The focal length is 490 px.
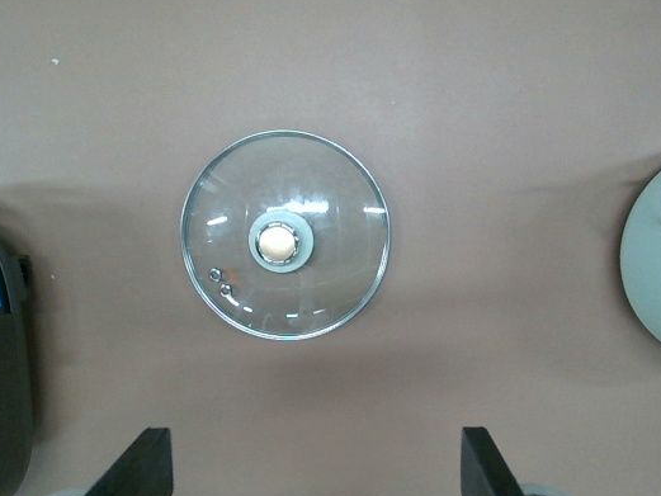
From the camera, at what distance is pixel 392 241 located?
1.850 feet

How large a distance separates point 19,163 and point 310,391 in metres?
0.427

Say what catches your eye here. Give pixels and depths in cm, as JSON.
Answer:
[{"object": "lid", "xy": [320, 286], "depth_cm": 57.3}]

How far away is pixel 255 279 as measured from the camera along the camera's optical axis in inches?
22.66

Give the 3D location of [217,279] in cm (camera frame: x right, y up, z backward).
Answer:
(-13.0, -3.7, -57.4)

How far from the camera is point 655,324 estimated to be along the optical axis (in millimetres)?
502

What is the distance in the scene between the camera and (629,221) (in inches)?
20.39

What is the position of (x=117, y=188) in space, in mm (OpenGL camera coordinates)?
(-244, 68, -572)

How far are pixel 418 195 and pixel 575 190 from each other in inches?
7.04

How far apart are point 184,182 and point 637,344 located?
0.561m

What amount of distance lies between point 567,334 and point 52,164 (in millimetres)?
628

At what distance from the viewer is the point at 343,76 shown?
1.789 feet

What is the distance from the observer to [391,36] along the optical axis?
21.18 inches

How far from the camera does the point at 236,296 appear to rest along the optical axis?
1.898ft

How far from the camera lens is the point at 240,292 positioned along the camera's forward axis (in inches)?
22.75

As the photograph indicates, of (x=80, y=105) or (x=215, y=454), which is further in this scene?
(x=215, y=454)
